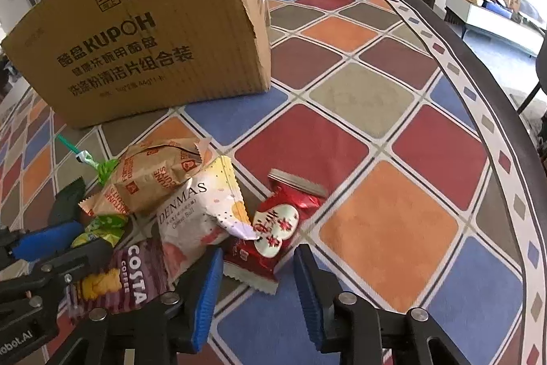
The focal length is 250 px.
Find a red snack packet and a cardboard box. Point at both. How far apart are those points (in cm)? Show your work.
Red snack packet: pixel (250, 262), depth ≈ 11.4 cm
Cardboard box: pixel (158, 21), depth ≈ 12.5 cm
Gap across the image ≈ 15.3 cm
Depth gap = 12.5 − 11.4 = 1.1 cm
Distance = √(gap across the image² + depth gap²) = √(15.3² + 1.1²) = 15.3 cm
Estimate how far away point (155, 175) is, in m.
0.115
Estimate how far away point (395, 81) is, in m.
0.174
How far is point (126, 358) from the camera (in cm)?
11.0
